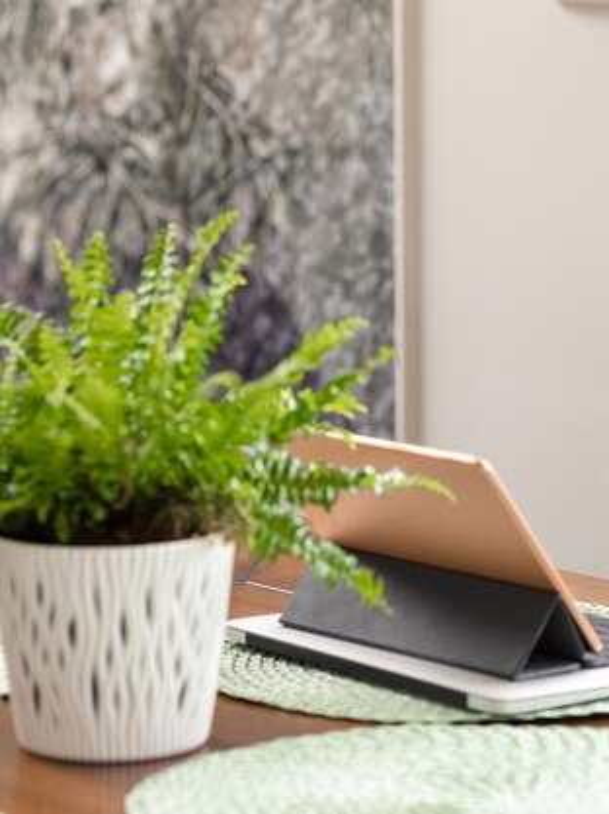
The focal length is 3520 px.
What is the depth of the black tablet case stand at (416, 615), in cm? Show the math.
Endpoints: (295, 586), (585, 650)
Real span ≈ 19.3 cm
Span in pixels = √((585 - 295)² + (650 - 586)²) = 297 px
Distance = focal length × real span / span in pixels = 3520 × 19.3 / 297 = 228.7 cm
